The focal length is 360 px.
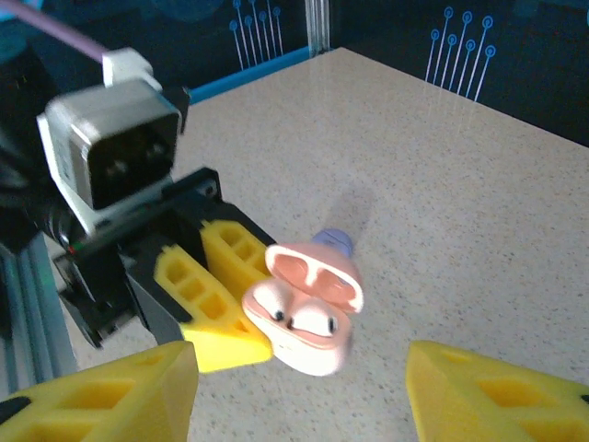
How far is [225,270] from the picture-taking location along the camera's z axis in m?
0.18

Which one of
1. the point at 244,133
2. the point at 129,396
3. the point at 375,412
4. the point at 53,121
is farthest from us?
the point at 244,133

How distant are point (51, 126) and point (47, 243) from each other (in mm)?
445

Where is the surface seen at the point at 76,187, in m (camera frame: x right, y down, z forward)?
(-0.086, -0.015, 0.140)

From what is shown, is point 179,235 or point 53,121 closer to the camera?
point 53,121

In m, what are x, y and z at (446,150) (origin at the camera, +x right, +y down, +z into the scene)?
(0.229, -0.112, 0.544)

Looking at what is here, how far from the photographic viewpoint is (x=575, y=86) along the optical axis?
50.2 cm

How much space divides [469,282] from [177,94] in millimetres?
350

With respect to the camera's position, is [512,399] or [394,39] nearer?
[512,399]

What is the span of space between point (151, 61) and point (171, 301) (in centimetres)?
70.9

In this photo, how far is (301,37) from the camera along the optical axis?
0.88 m

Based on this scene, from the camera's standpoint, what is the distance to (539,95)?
544 millimetres

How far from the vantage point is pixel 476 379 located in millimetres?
69

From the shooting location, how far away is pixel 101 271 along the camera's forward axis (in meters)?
0.17

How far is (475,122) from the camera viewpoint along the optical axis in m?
0.59

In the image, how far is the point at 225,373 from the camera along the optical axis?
343 millimetres

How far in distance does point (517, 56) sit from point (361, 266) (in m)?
0.42

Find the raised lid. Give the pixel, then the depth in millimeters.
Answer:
(317,271), 146 millimeters
